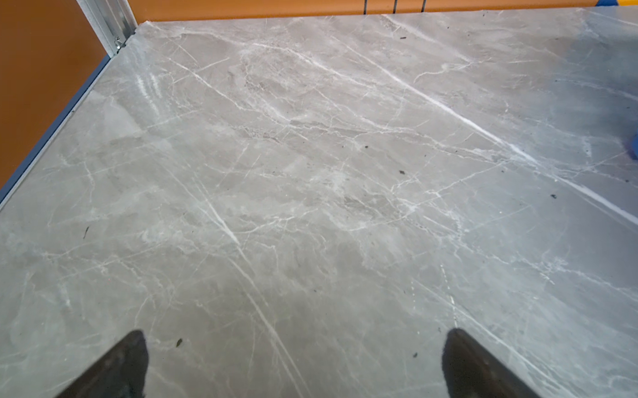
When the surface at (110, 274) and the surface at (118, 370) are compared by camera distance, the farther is the surface at (110, 274).
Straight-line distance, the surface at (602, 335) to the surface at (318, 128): 213 mm.
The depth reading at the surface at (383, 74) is 306 mm.
